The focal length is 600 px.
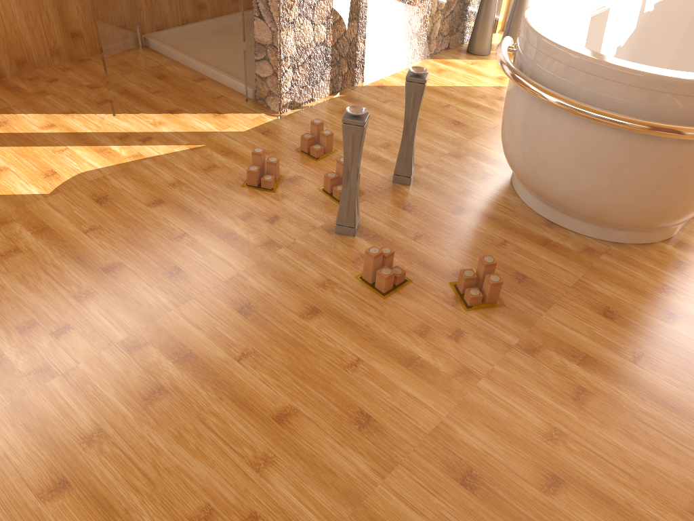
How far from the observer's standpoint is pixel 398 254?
7.04ft

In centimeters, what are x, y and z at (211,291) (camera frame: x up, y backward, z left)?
(-10, -193, 44)

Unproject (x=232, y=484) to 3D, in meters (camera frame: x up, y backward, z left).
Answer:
(-0.53, -1.42, 0.27)

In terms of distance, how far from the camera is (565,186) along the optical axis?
2.12m

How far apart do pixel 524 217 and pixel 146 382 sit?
1.54 metres

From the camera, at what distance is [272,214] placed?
2.29 metres

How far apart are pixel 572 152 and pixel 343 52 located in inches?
57.0

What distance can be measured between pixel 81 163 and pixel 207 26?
1695 millimetres

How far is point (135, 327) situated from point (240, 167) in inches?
38.2

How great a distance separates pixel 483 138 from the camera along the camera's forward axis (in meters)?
2.88

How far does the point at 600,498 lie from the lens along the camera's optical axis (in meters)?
1.45

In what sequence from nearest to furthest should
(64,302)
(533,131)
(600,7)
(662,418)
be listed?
(662,418), (64,302), (533,131), (600,7)

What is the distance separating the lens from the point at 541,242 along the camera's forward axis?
88.8 inches

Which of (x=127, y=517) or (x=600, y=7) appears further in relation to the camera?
(x=600, y=7)

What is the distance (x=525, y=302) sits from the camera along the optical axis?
199 cm

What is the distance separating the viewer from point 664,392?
172cm

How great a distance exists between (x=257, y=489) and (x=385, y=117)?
206cm

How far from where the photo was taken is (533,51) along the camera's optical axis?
2021 millimetres

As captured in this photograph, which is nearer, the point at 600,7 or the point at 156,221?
the point at 156,221

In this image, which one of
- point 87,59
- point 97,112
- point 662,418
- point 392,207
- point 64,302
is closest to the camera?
point 662,418

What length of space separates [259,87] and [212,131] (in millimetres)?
347

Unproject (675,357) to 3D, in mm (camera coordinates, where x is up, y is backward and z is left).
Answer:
(-295, -1836, -1003)

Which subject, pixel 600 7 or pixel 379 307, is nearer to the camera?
pixel 379 307
